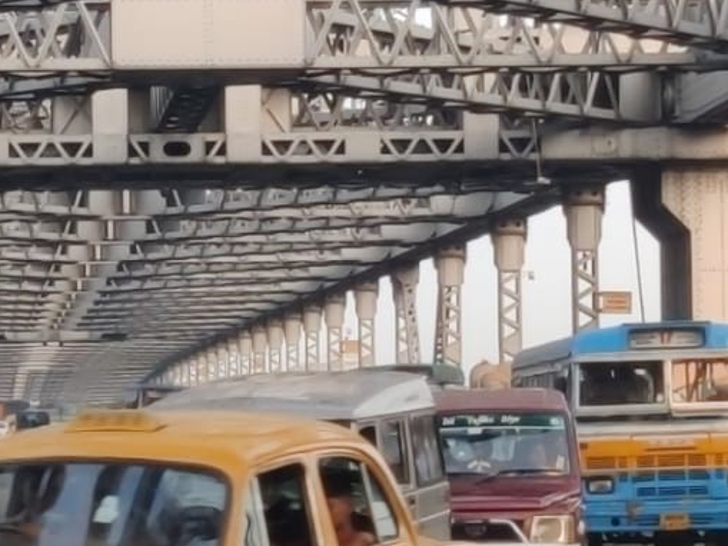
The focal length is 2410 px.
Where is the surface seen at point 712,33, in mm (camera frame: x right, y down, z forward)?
(5067, -3484, 36133)

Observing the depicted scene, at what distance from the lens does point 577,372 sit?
3118 cm

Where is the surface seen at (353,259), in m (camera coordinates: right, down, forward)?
(-0.33, -0.43, 77.89)

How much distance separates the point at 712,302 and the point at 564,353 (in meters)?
18.2

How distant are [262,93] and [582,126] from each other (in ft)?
20.5

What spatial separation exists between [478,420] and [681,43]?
46.7 feet

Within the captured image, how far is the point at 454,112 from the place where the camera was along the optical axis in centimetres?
4749

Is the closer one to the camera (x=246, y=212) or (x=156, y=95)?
(x=156, y=95)

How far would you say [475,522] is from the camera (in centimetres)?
2209

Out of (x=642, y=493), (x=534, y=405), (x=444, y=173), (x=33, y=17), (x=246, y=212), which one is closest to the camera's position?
(x=534, y=405)

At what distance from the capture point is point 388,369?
2255cm

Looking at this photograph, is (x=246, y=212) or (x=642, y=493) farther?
(x=246, y=212)

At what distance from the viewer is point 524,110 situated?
43174mm

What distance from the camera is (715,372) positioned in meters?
31.2

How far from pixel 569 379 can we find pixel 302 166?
53.4 ft

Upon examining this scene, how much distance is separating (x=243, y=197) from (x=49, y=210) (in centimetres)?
537

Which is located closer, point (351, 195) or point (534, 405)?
point (534, 405)

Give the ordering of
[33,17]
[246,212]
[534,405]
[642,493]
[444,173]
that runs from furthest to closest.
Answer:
[246,212]
[444,173]
[33,17]
[642,493]
[534,405]

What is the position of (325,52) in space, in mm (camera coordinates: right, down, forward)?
(-651, -3650, 40244)

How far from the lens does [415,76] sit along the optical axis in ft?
139

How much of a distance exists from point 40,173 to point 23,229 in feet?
74.2

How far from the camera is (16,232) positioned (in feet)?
229

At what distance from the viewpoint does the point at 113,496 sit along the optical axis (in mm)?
9881
